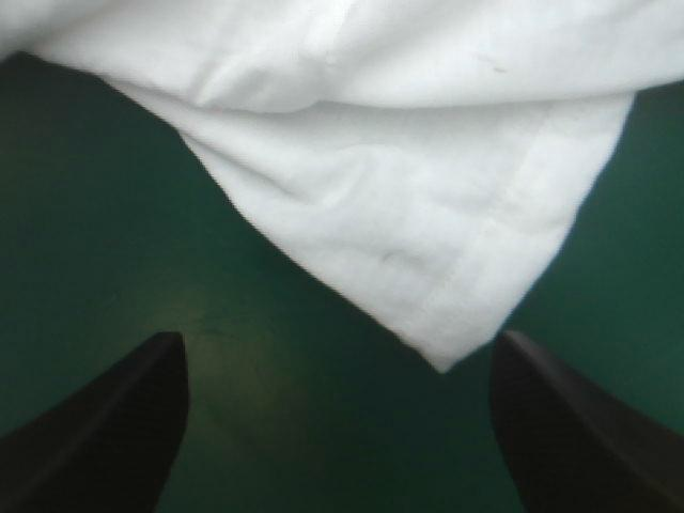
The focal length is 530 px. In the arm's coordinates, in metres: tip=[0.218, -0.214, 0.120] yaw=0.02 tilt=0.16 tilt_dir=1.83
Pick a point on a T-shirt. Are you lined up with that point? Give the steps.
T-shirt: at (429, 268)
Spot straight below the gripper: (347, 310)
Gap right in the image ≈ 0.022 m
Gap up in the image ≈ 0.015 m
Image right, in the arm's axes = (cos(yaw), sin(yaw)) = (cos(0.02), sin(0.02)) = (1.000, 0.020)
Image up, in the arm's axes = (-sin(yaw), cos(yaw)) = (-0.020, 1.000)
Move = gap right × image right + gap up × image up = 0.022 × (1.000, 0.020) + 0.015 × (-0.020, 1.000) = (0.022, 0.015) m
Target = tip + move = (0.218, -0.214) + (0.022, 0.015) = (0.240, -0.199) m
Length of the move = √(0.022² + 0.015²) = 0.027 m
Lined up (within 0.02 m)? 0.027 ≥ 0.02, so no
